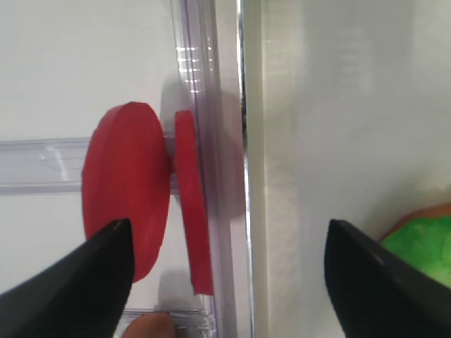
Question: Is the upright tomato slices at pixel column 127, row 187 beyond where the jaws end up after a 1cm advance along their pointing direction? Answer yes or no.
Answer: yes

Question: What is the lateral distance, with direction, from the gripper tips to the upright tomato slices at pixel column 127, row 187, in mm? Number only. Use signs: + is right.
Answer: -41

